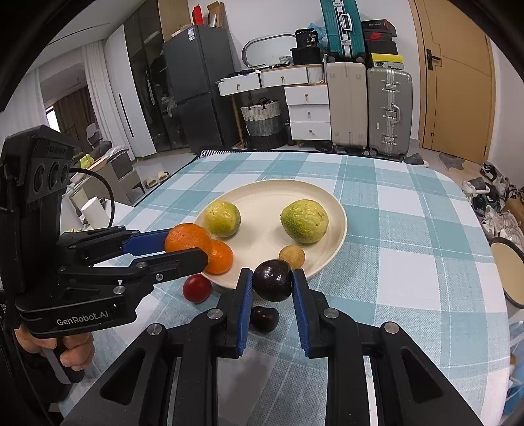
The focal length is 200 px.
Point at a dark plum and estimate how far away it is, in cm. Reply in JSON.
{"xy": [272, 284], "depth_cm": 12.0}
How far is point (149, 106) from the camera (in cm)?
203.2
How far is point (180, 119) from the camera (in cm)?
186.6
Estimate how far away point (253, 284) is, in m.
0.126
